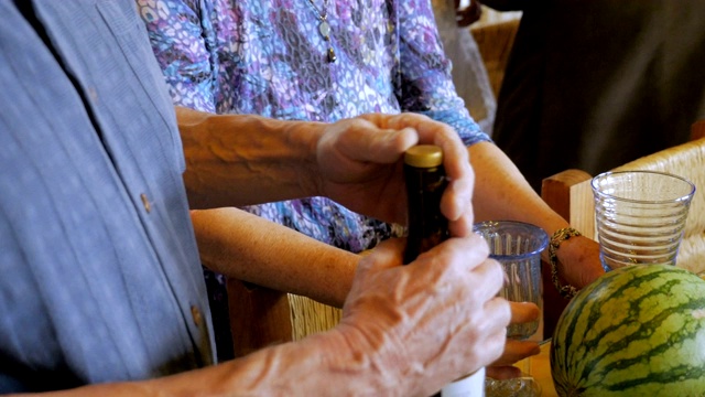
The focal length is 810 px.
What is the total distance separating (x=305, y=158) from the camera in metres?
0.93

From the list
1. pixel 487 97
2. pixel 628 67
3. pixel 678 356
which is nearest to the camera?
pixel 678 356

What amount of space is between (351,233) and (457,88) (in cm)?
172

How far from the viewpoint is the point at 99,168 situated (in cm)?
73

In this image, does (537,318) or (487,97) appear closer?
(537,318)

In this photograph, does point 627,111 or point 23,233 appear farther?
point 627,111

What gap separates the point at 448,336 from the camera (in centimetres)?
72

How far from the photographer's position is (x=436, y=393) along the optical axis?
2.48ft

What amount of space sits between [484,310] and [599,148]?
1.52 m

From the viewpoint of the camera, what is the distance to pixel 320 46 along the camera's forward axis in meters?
1.38

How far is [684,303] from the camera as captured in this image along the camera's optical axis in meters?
0.82

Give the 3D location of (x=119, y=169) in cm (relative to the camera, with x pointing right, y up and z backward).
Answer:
(-22, 3, -75)

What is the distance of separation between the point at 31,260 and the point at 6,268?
20 mm

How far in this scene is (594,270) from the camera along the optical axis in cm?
108

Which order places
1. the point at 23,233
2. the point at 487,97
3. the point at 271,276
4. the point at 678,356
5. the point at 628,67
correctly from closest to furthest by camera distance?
the point at 23,233 → the point at 678,356 → the point at 271,276 → the point at 628,67 → the point at 487,97

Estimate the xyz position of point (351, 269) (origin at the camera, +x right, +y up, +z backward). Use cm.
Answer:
(0, -11, -120)

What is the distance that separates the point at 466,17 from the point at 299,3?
1.94 metres

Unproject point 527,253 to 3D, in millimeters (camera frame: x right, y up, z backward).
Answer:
(205, -64, -955)

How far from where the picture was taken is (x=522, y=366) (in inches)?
39.3

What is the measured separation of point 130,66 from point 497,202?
2.40 feet

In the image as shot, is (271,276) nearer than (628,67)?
Yes

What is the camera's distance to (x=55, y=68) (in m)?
0.72

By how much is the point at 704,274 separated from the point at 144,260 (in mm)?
965
